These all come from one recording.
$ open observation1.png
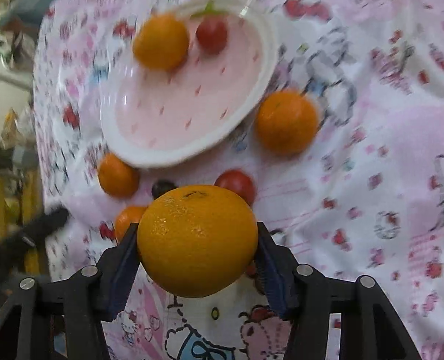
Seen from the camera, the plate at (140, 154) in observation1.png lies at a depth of 18.6 centimeters.
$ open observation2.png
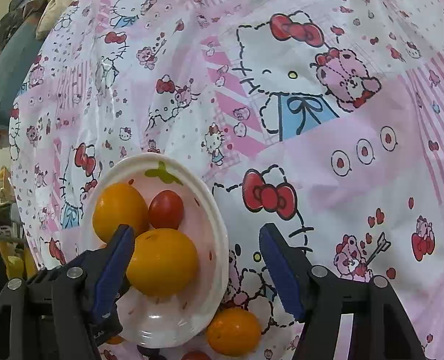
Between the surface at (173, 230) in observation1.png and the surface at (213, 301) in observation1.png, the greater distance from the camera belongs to the surface at (213, 301) in observation1.png.
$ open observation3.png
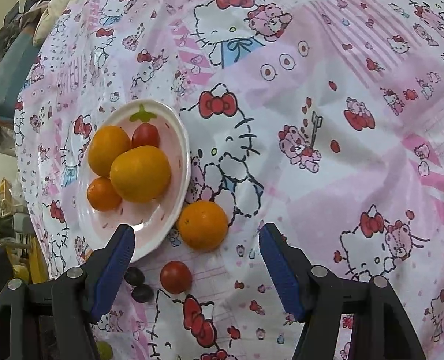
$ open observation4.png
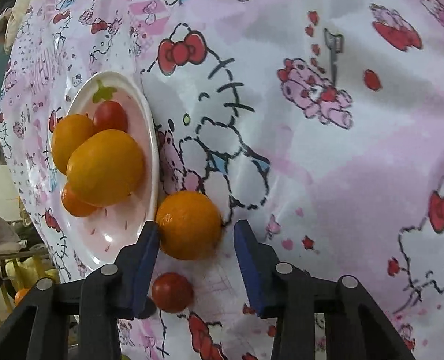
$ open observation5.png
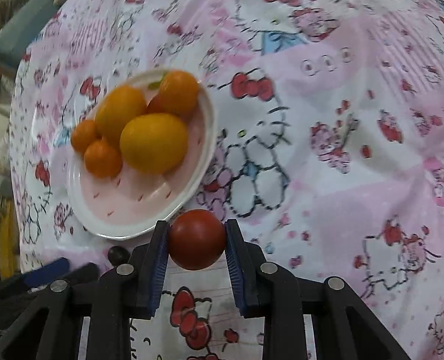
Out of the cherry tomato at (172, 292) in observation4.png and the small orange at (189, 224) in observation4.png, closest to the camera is the small orange.
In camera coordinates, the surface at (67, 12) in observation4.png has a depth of 24.1 centimeters.
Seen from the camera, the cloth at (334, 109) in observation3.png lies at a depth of 15.9 centimeters.
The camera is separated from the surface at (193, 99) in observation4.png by 12.8 centimeters.
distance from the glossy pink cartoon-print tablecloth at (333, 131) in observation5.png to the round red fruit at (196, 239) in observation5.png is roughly 14.2 centimeters
